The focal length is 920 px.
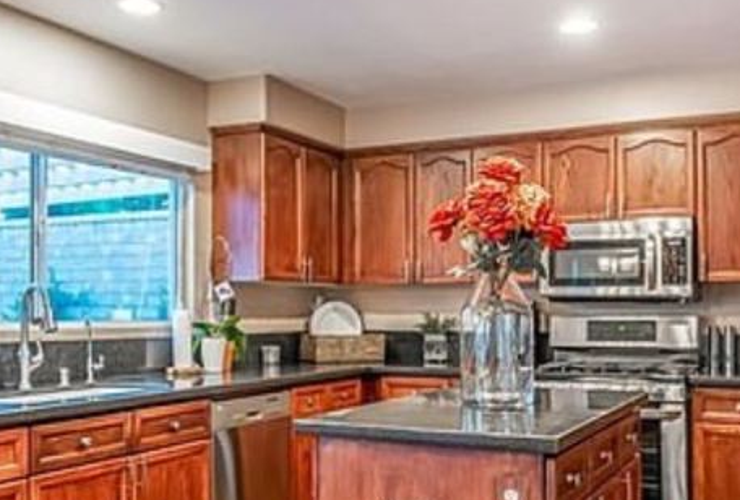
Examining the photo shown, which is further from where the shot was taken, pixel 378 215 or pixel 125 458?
pixel 378 215

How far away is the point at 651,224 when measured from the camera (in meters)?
4.79

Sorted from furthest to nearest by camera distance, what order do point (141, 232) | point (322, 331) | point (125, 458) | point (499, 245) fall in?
point (322, 331) > point (141, 232) > point (125, 458) > point (499, 245)

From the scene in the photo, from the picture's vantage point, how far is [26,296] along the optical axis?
368cm

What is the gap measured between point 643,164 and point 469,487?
10.1 ft

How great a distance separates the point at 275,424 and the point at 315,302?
1.71m

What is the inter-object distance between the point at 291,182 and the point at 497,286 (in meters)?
2.49

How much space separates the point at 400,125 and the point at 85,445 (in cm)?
309

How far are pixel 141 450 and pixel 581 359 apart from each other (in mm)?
2628

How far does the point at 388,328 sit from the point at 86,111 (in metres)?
2.45

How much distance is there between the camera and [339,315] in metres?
5.68

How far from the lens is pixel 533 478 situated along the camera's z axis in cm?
219

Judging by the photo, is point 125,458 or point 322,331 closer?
point 125,458

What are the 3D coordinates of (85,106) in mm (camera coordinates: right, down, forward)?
(-1273, -638, 4133)

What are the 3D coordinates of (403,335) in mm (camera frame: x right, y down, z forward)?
(204, 533, 5725)

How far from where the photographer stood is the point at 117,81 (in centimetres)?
435

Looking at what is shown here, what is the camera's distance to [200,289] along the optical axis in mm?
4886

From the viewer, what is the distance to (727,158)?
476cm

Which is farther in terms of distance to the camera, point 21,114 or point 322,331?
point 322,331

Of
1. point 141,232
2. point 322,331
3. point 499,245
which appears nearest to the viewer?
point 499,245

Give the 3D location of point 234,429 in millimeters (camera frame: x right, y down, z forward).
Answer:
(-579, 766, 3896)

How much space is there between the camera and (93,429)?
3.16 meters

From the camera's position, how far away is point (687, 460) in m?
4.32
